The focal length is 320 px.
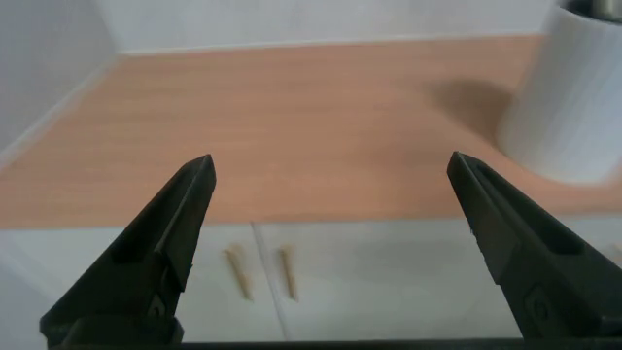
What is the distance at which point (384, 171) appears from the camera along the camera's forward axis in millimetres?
458

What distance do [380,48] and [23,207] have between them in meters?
0.797

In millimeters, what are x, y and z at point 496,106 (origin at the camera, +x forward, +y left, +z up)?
(582, -346, 134)

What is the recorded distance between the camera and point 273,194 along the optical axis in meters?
0.432

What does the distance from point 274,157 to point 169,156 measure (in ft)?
0.564

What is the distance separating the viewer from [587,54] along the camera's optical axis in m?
0.339

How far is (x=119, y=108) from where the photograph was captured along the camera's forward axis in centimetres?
63.5

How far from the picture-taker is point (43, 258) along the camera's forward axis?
0.468 meters

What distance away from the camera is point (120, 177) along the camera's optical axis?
0.476 meters

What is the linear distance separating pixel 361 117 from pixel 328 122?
0.059m

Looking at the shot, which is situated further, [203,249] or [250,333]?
[250,333]

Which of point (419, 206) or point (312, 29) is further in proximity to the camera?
point (312, 29)

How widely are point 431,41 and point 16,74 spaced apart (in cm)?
92.1

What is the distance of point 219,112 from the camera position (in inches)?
23.78

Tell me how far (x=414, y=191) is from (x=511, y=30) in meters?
0.707

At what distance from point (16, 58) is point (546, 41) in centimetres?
84.9

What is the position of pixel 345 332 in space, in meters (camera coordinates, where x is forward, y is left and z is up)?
(0.765, -0.087, -0.375)

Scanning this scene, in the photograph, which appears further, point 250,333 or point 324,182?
point 250,333

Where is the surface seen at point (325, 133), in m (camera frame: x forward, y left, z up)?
(0.536, -0.026, 0.076)

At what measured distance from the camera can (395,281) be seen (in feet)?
1.859

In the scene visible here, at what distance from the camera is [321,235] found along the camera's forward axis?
1.462 feet

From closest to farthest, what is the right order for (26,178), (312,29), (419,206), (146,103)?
1. (419,206)
2. (26,178)
3. (146,103)
4. (312,29)

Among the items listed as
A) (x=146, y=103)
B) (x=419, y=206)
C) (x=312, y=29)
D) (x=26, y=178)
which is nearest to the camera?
(x=419, y=206)
